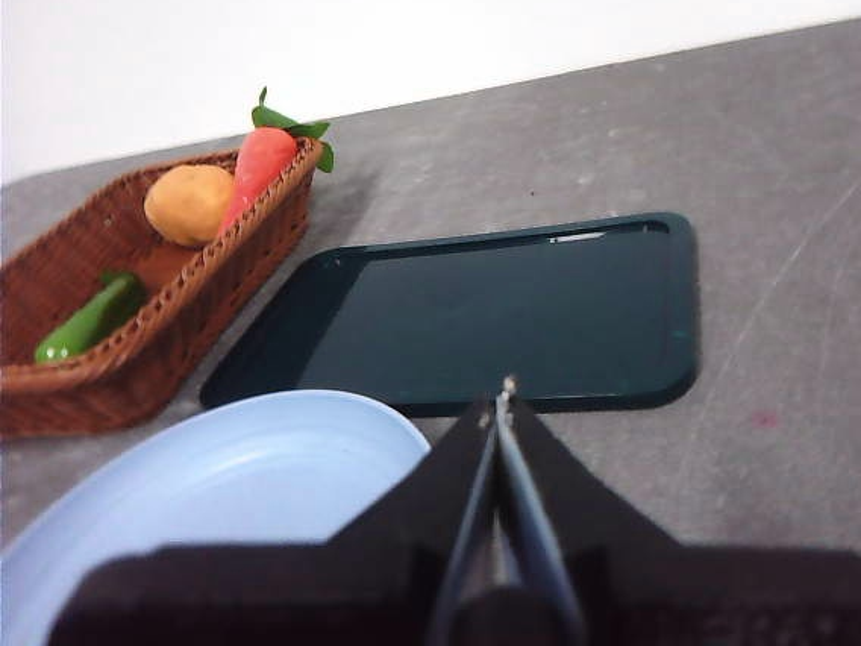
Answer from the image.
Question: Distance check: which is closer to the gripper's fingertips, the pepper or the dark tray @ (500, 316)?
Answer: The dark tray

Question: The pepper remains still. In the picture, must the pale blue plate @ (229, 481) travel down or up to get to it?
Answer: Up

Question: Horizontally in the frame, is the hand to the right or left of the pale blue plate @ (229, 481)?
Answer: Right

